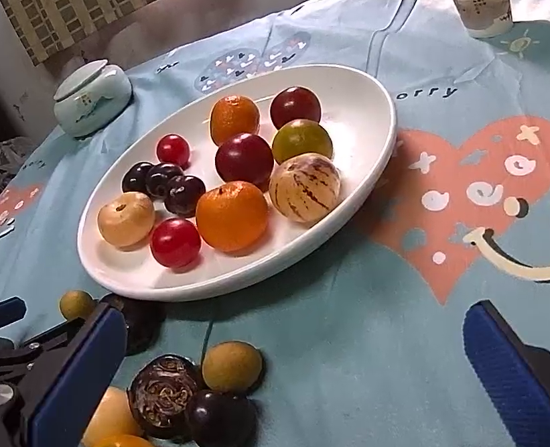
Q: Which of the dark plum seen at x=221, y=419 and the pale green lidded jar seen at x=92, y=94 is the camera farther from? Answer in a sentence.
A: I think the pale green lidded jar.
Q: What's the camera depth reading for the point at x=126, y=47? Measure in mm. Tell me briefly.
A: About 1224 millimetres from the camera.
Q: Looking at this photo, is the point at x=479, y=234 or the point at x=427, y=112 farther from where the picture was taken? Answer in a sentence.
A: The point at x=427, y=112, it's more distant.
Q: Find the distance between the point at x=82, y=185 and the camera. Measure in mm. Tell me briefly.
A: Approximately 458 millimetres.
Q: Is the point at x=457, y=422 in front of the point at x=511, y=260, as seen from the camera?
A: Yes
